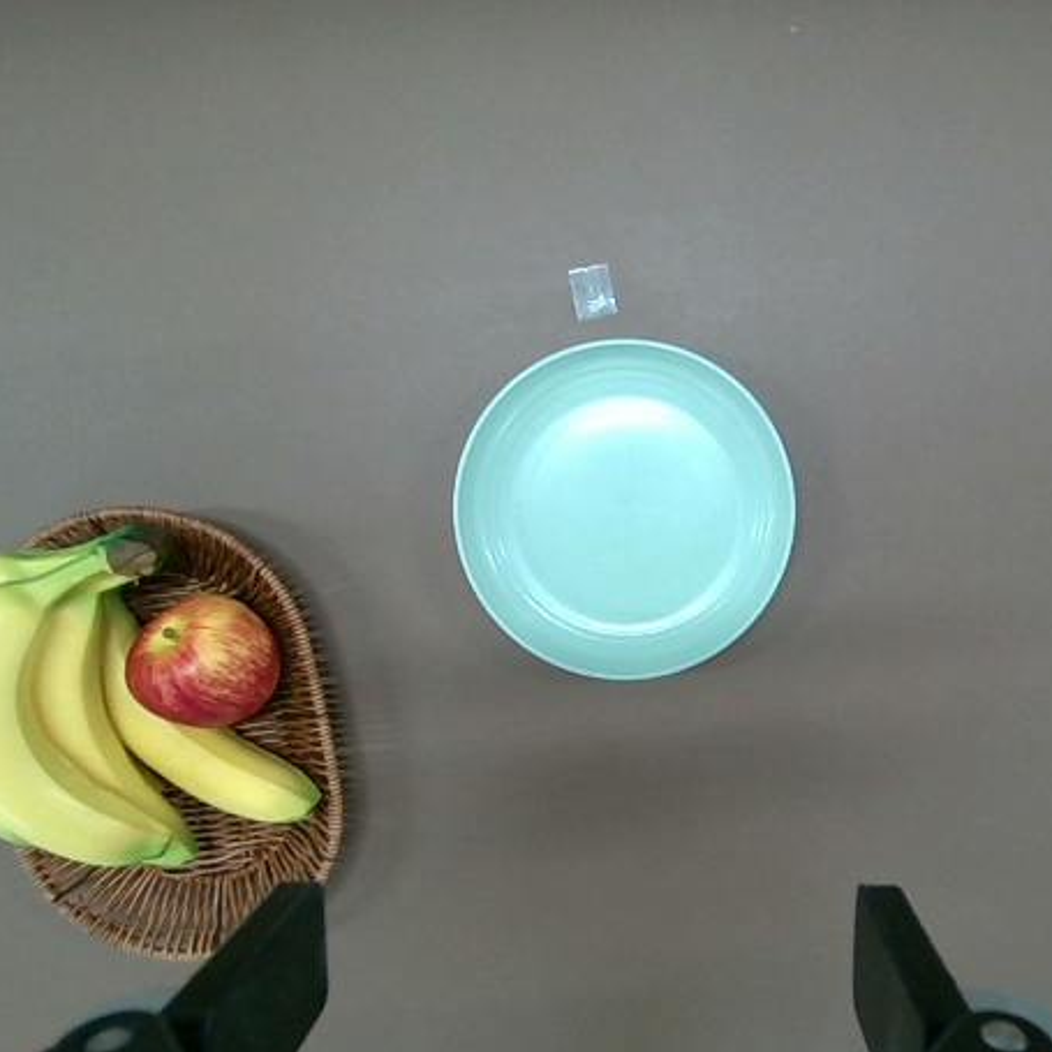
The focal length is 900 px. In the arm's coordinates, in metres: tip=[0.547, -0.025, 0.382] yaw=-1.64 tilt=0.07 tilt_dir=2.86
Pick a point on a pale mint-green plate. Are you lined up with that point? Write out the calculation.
Pale mint-green plate: pixel (625, 502)
Where the gripper would land: (642, 571)
Gap right in the picture ~ -0.010 m
Gap up in the picture ~ 0.041 m
Picture right, in the arm's axes = (cos(yaw), sin(yaw)) = (cos(-1.64), sin(-1.64)) = (-0.069, -0.998)
Picture up, in the arm's axes = (-sin(yaw), cos(yaw)) = (0.998, -0.069)
Move = gap right * picture right + gap up * picture up = -0.010 * (-0.069, -0.998) + 0.041 * (0.998, -0.069) = (0.042, 0.007) m
Target = tip + move = (0.547, -0.025) + (0.042, 0.007) = (0.589, -0.018) m
Distance to move = sqrt(0.042**2 + 0.007**2) = 0.043 m
Lined up (within 0.02 m)? 0.043 >= 0.02, so no
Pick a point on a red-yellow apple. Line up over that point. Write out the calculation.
Red-yellow apple: pixel (204, 664)
Where the gripper would land: (642, 571)
Gap right in the picture ~ -0.240 m
Gap up in the picture ~ -0.039 m
Picture right, in the arm's axes = (cos(yaw), sin(yaw)) = (cos(-1.64), sin(-1.64)) = (-0.069, -0.998)
Picture up, in the arm's axes = (-sin(yaw), cos(yaw)) = (0.998, -0.069)
Move = gap right * picture right + gap up * picture up = -0.240 * (-0.069, -0.998) + (-0.039) * (0.998, -0.069) = (-0.022, 0.242) m
Target = tip + move = (0.547, -0.025) + (-0.022, 0.242) = (0.525, 0.217) m
Distance to move = sqrt((-0.022)**2 + 0.242**2) = 0.243 m
Lined up to begin with (within 0.02 m)? 0.243 >= 0.02, so no
